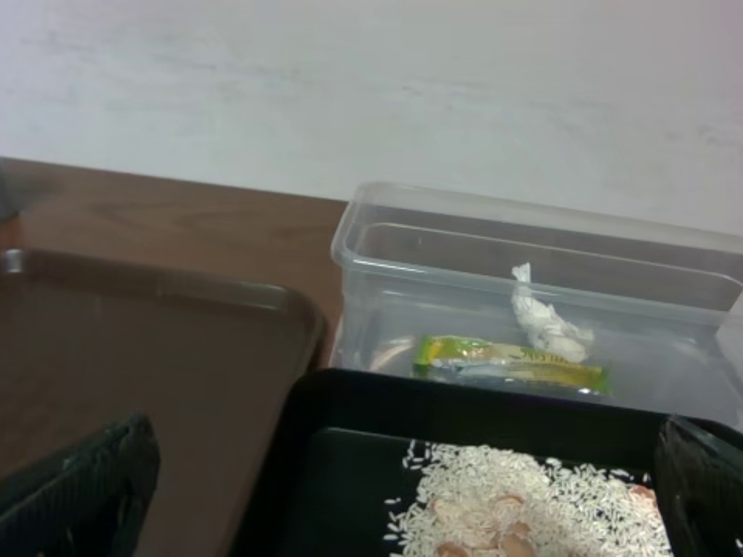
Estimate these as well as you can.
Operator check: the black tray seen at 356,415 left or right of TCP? left
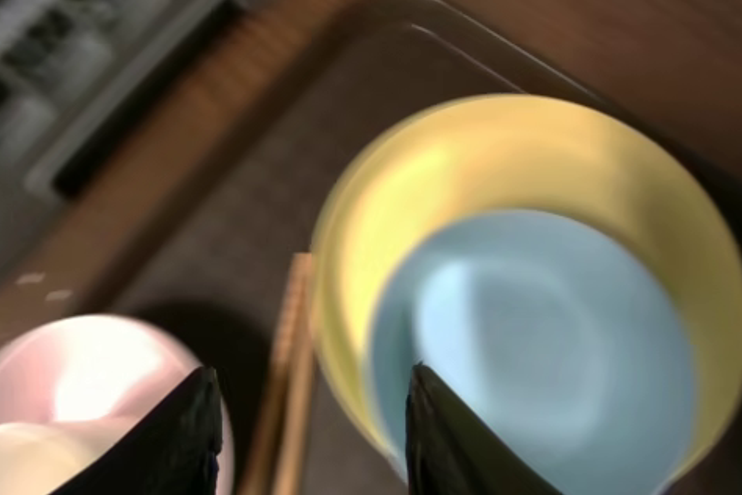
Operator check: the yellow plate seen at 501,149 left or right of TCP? right
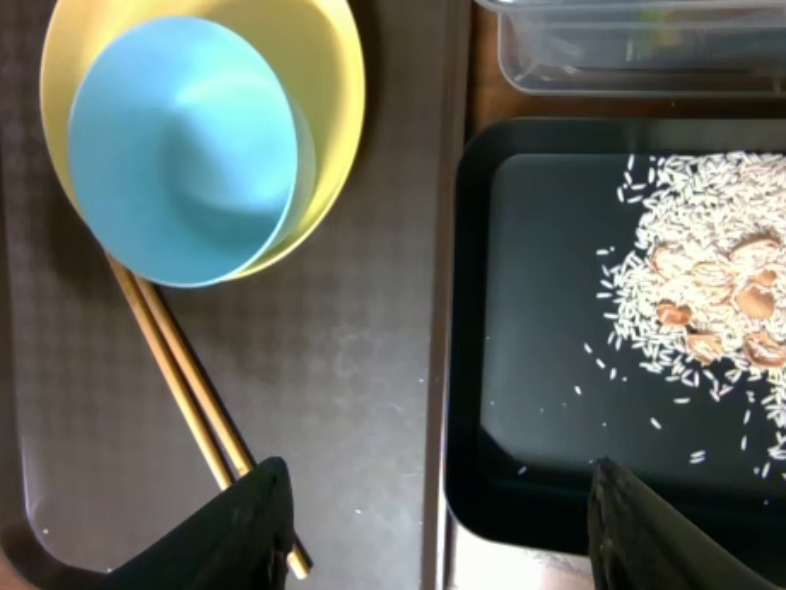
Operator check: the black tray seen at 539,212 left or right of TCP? right
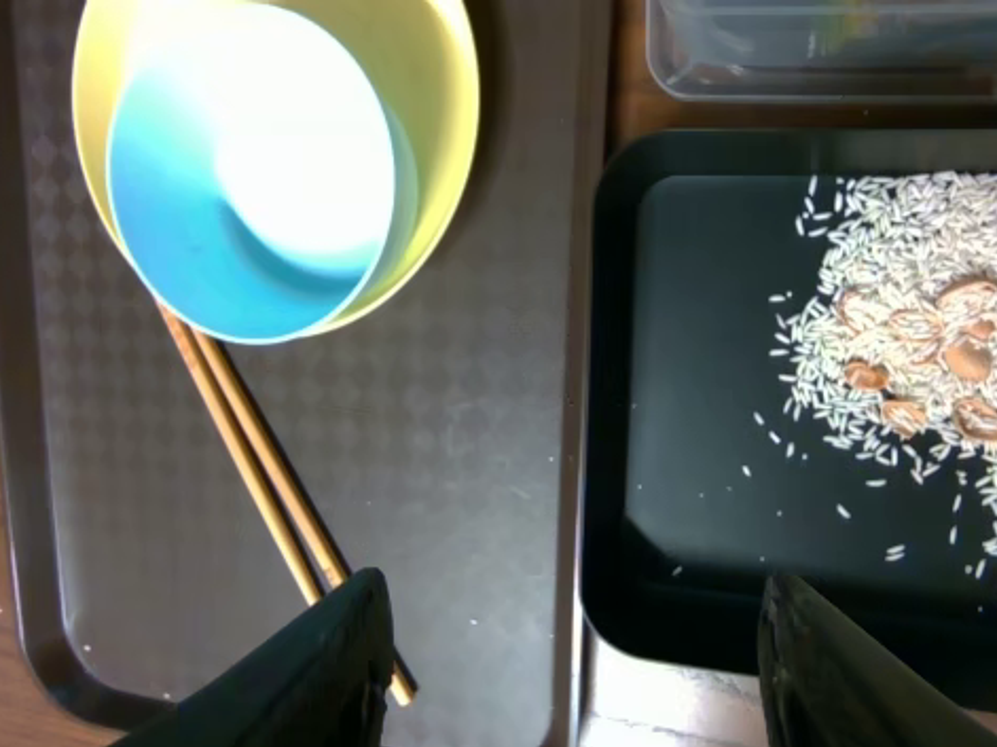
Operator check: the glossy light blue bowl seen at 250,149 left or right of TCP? left
